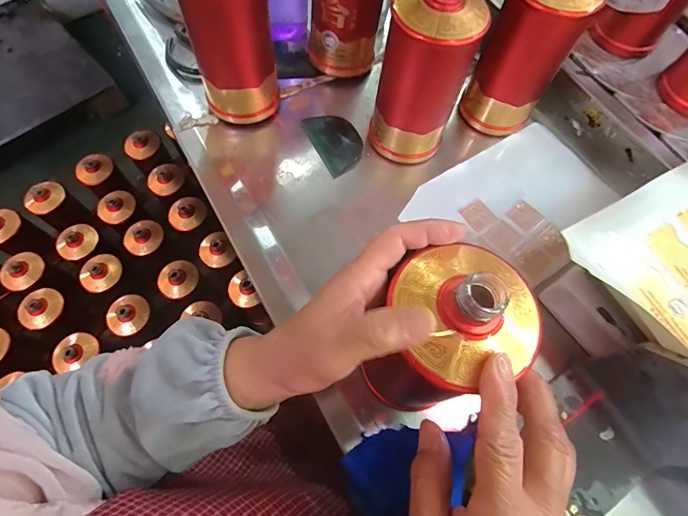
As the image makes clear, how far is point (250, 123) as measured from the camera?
48.3 cm

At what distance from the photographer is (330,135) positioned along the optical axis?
47.1 centimetres

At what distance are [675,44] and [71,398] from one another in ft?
2.645

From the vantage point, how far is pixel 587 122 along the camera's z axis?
508mm

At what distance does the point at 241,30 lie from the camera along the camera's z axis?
1.269 ft

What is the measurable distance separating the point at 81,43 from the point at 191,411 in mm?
1598

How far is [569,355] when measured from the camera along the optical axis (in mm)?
376

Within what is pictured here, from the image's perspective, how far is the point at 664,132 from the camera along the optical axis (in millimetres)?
476

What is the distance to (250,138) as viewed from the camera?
496 mm

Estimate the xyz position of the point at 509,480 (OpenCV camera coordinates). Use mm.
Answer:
(78, 105, 181)

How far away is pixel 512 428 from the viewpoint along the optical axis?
19.0 cm

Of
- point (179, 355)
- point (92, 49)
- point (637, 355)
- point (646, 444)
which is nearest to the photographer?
point (179, 355)

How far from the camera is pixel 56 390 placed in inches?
10.85

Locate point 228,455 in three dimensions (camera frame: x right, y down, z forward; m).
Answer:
(-0.119, 0.202, 0.393)

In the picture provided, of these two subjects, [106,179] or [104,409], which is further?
[106,179]

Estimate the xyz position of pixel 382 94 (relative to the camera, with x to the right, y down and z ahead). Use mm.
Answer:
(42, -177, 415)

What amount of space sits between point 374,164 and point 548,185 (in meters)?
0.225

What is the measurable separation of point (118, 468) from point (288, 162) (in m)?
0.377

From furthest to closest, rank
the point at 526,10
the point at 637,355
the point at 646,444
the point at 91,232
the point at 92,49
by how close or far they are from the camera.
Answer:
the point at 92,49, the point at 91,232, the point at 526,10, the point at 646,444, the point at 637,355

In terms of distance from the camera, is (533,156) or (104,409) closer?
(104,409)

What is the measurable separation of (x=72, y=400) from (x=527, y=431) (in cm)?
29.3

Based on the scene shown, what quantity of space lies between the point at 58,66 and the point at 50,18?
0.991 ft

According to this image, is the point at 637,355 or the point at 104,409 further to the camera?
the point at 637,355
